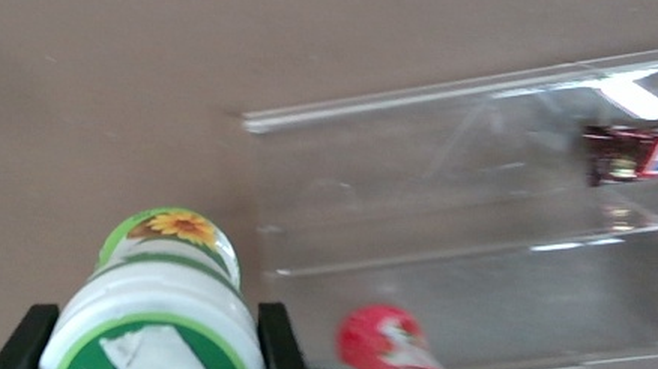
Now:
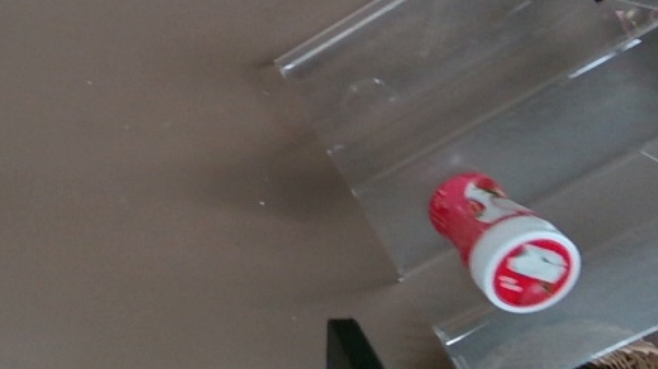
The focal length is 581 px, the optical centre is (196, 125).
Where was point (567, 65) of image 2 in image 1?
[534, 235]
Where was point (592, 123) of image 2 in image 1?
[541, 311]
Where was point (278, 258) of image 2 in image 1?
hidden
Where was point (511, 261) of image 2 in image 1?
out of view
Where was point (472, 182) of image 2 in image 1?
[395, 318]
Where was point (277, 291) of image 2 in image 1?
hidden
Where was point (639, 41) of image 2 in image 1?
[619, 240]
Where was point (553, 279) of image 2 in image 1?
out of view
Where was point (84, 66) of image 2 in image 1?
[52, 40]
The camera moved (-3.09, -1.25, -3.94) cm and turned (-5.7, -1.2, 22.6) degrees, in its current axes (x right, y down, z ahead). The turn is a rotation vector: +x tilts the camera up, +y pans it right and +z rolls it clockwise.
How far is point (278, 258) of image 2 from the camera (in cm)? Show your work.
In image 1: hidden, so can't triangulate
Depth by eye ≈ 51.1 cm
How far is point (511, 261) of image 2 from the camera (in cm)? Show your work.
In image 1: out of view, so can't triangulate
Depth by eye ≈ 31.5 cm
